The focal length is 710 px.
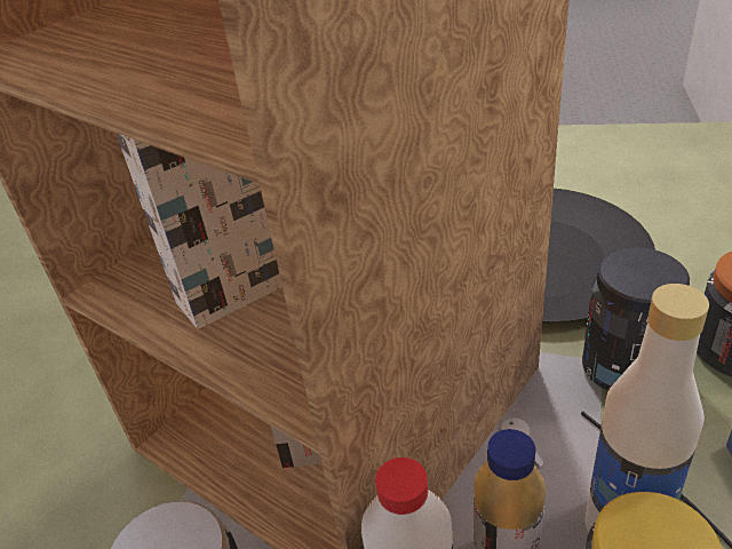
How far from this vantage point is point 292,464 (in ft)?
1.982

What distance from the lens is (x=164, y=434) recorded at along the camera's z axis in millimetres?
649

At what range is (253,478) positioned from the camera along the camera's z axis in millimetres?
602

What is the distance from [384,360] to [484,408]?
0.203 meters

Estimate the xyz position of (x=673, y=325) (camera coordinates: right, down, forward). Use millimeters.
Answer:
(171, 28, 391)

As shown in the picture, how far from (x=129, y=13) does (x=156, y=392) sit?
0.329 m

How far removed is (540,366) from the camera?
67.6 cm

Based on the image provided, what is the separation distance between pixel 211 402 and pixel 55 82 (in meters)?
0.372

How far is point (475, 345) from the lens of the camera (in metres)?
0.523

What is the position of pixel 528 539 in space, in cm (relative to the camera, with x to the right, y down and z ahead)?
(11.0, 17.8, 47.3)

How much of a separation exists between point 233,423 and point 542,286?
30.4 centimetres

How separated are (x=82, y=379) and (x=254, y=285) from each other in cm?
32.7

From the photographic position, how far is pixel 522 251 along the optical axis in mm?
538

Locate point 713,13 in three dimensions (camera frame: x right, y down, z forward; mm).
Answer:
(1038, -781, 2097)

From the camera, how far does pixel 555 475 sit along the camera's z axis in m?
0.582

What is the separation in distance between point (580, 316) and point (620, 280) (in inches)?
4.81

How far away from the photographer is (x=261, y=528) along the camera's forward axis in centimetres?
56.4

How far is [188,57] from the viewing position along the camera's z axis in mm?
387
